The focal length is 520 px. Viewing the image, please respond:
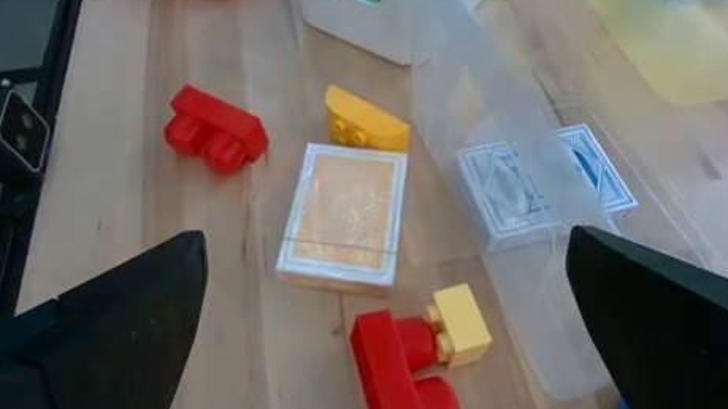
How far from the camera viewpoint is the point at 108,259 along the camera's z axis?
313mm

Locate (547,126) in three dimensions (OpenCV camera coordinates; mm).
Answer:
(77, -33, 216)

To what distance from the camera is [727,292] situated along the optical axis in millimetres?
77

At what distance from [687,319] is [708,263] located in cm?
28.4

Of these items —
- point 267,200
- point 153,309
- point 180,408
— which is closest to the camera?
point 153,309

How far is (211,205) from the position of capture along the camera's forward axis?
0.333 meters

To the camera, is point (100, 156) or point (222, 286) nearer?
point (222, 286)

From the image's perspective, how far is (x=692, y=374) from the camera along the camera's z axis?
0.078m

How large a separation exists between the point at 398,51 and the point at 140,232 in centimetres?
22.4

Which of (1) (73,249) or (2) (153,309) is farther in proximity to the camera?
(1) (73,249)

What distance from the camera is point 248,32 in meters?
0.423

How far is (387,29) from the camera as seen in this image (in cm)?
37.6

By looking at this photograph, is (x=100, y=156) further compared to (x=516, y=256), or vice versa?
(x=100, y=156)

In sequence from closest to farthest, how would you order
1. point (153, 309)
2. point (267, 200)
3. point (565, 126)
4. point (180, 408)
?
point (153, 309), point (180, 408), point (267, 200), point (565, 126)

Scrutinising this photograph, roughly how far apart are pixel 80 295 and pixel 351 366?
22.1 centimetres

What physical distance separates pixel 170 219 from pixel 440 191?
0.571ft

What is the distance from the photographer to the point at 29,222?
324 millimetres

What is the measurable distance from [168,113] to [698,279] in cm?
36.1

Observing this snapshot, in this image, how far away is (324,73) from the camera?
1.301ft

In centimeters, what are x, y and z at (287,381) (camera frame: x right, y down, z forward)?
(-4.0, 9.2, 27.7)

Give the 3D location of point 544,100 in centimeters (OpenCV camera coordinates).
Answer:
(13.4, -7.7, 38.3)

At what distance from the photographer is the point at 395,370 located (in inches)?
9.90

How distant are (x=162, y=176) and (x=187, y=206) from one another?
32mm
